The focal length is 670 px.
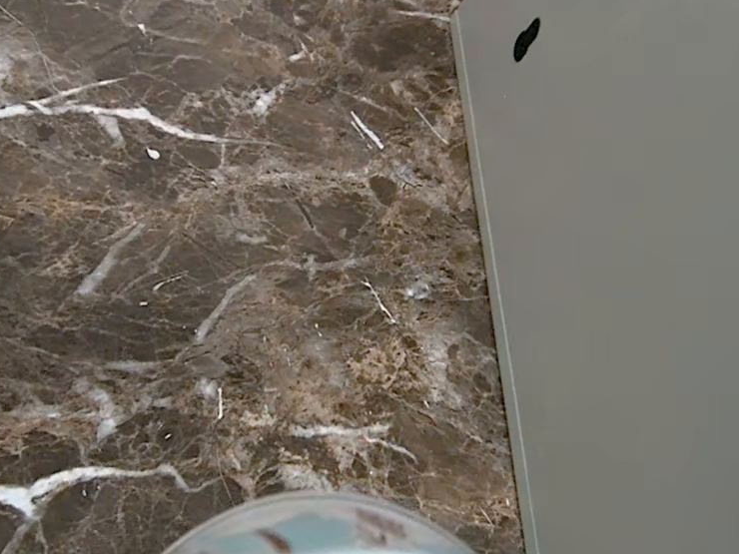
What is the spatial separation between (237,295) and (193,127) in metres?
0.09

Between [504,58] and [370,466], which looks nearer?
[370,466]

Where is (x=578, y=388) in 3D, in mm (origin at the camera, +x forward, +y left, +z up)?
(293, -87, -44)

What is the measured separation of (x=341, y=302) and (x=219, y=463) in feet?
0.30

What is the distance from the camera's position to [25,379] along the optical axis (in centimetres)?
26.1

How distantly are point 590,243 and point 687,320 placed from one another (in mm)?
59

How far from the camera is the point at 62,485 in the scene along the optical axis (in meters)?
0.25

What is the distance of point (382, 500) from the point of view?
0.29 metres

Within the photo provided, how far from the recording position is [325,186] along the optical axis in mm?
349

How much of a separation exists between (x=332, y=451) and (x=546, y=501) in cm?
9.7

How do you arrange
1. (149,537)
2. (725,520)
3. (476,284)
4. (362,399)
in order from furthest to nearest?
(476,284) → (362,399) → (149,537) → (725,520)

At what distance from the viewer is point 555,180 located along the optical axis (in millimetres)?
318

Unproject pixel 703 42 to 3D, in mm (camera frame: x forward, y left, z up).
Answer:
(246, -117, 78)

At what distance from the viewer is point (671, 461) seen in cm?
24.5

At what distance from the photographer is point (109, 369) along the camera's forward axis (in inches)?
10.79

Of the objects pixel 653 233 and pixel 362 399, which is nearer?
pixel 653 233

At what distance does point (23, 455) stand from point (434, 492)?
17.5 cm

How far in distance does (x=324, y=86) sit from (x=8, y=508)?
249 millimetres

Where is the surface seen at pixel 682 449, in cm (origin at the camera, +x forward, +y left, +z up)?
(24.1, -10.6, -5.5)

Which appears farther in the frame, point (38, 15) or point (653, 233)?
point (38, 15)

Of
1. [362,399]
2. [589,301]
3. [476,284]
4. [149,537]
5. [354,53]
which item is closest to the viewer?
[149,537]

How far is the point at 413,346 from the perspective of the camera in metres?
0.33

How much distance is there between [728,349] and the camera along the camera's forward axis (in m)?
0.23
